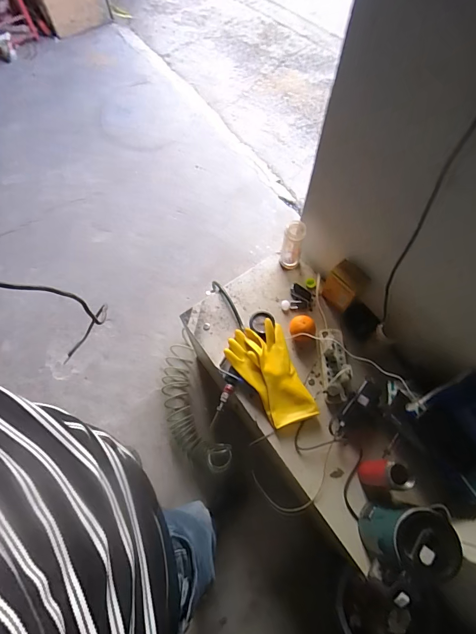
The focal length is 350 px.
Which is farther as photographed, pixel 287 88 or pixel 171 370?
pixel 287 88

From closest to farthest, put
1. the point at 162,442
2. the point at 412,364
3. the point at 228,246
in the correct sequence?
the point at 412,364 < the point at 162,442 < the point at 228,246

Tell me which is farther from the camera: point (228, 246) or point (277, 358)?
point (228, 246)

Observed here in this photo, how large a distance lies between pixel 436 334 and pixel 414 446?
0.289 meters

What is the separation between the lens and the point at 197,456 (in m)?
1.110

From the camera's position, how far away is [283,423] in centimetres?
85.1

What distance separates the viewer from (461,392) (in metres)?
0.713

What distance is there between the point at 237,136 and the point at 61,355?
1246 mm

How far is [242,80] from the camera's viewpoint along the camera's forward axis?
1710 mm

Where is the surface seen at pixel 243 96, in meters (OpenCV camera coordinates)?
(0.028, -1.065, 1.710)

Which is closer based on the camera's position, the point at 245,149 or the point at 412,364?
the point at 412,364

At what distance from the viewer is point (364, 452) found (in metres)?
0.834

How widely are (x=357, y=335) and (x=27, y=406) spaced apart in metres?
0.814

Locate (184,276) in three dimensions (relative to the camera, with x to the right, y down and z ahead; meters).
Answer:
(-0.210, -0.158, 1.380)

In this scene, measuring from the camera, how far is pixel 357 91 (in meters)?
0.608

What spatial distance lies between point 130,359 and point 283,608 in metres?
0.866

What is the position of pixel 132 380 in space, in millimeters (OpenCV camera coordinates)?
(-368, 222, 1239)

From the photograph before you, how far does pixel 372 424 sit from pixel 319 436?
12.9 cm

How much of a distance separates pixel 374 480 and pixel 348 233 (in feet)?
1.836

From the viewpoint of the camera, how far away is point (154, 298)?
1.352 m

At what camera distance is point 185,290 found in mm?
1348

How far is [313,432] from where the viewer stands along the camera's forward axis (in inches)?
33.61

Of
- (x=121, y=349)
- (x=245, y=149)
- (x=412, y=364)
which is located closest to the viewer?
(x=412, y=364)
